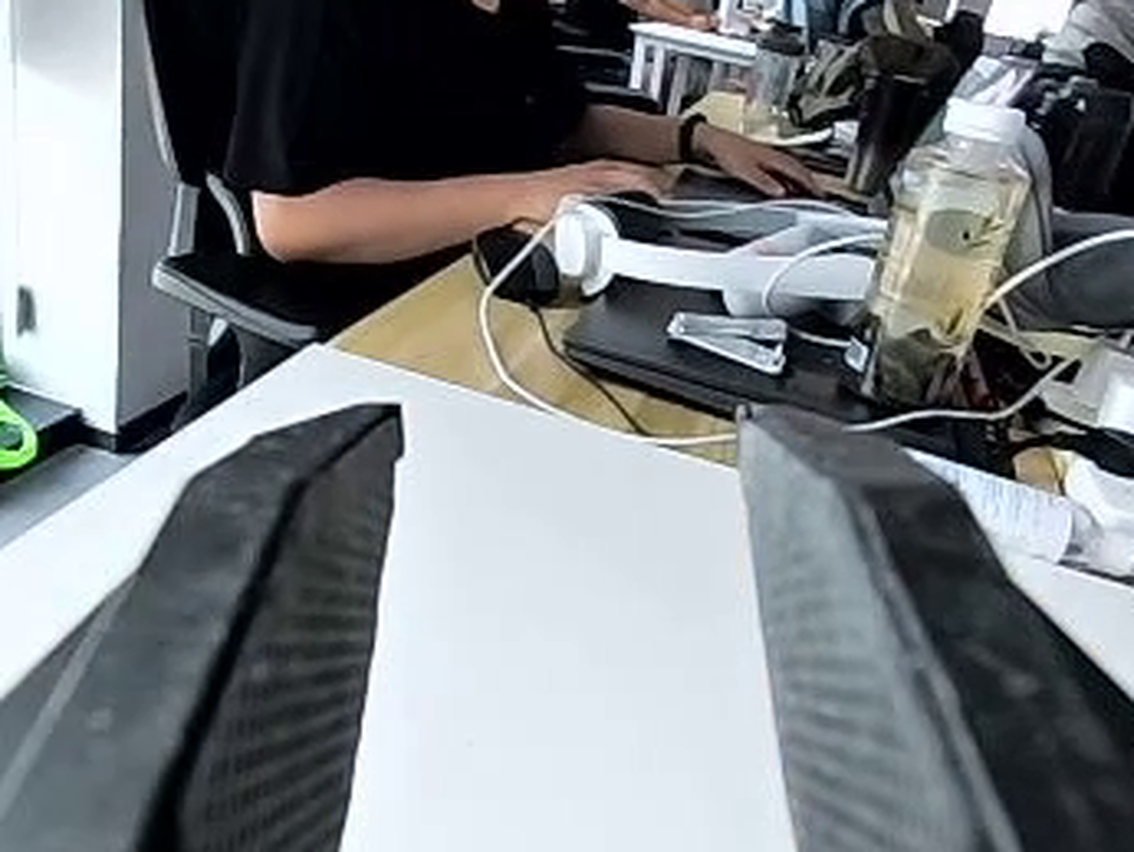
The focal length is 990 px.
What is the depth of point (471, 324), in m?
0.69
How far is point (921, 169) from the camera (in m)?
0.58
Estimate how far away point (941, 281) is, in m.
0.58
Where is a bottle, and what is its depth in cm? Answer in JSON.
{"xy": [961, 189], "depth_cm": 56.4}
